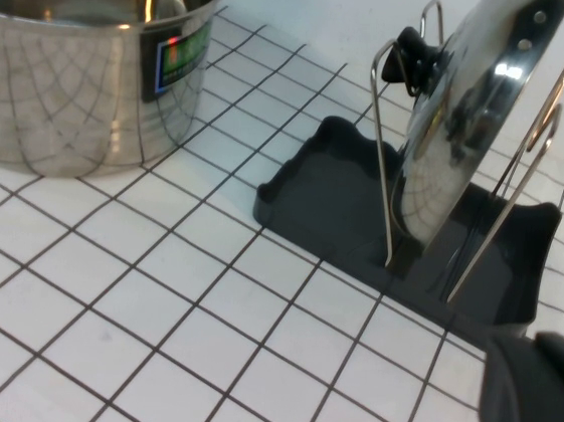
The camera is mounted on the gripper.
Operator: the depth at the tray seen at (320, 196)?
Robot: roughly 49.2 cm
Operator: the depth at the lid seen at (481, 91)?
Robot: roughly 30.2 cm
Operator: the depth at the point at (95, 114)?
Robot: roughly 40.1 cm
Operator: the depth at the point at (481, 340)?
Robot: roughly 41.3 cm
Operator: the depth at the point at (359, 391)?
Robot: roughly 37.3 cm
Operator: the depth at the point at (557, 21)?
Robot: roughly 29.0 cm
